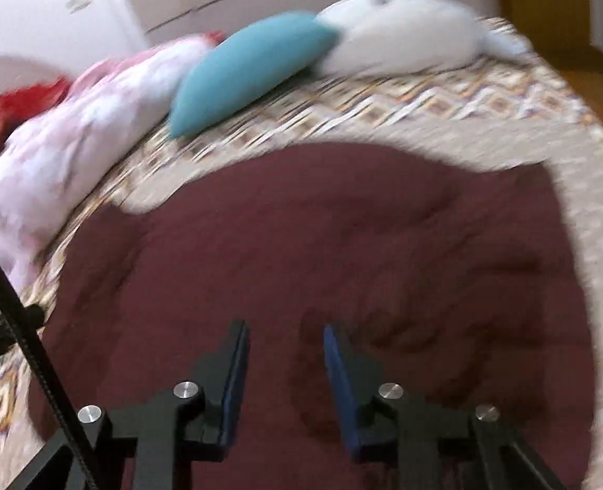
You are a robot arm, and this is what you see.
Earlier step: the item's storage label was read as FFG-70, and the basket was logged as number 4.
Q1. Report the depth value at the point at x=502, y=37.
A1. About 49.0 centimeters from the camera.

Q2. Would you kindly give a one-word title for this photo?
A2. Bedding

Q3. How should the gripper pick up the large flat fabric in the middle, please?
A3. Pinch an edge or corner gently.

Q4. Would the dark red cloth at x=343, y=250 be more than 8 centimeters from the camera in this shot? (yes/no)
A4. Yes

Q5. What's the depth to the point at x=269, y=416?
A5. Estimated at 16.7 centimeters.

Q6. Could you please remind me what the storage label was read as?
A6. The storage label was read as FFG-70.

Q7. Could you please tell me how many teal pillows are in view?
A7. There is one teal pillow in view.

